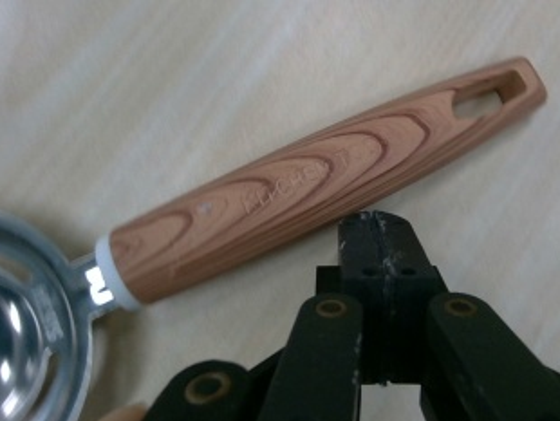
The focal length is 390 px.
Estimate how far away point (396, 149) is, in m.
0.108
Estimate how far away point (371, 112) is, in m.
0.111
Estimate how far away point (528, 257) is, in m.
0.121
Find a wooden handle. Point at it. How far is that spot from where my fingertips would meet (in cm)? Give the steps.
Where the fingertips would meet: pixel (373, 243), depth ≈ 11.4 cm
Wooden handle: pixel (327, 176), depth ≈ 10.6 cm
Forward = object depth − fingertip depth = 10.6 − 11.4 = -0.8 cm
Right of the fingertips ≈ -1.3 cm
Down from the fingertips ≈ -1.8 cm
Total distance = √(forward² + right² + down²) = √((-0.8)² + (-1.3)² + (-1.8)²) = 2.4 cm
